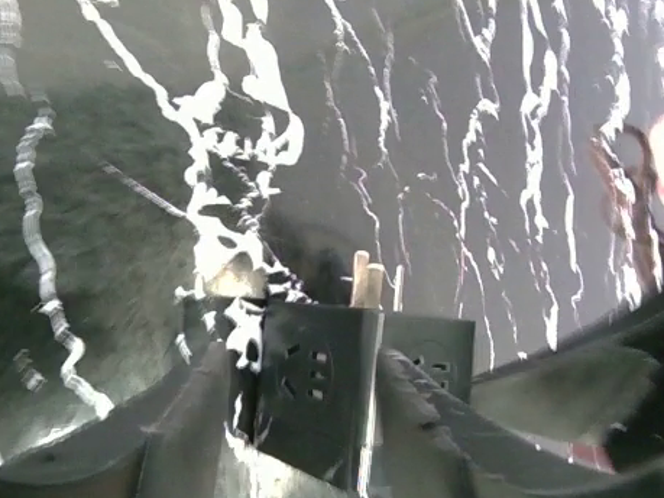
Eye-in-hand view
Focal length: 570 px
the plug at [311, 380]-pixel [447, 459] closer to camera = pixel [447, 459]
est. distance pixel [427, 378] to the plug at [311, 380] = 7.7 cm
dist pixel [249, 479] to pixel [462, 233] = 16.6 cm
excess range of pixel [462, 233] relative to pixel [249, 479] = 9.1 cm
closer to camera (pixel [343, 320] vs pixel [598, 258]) = pixel [343, 320]
range pixel [359, 162] to pixel [598, 258] = 23.9 cm
pixel [427, 378] range from camera = 11.8 cm
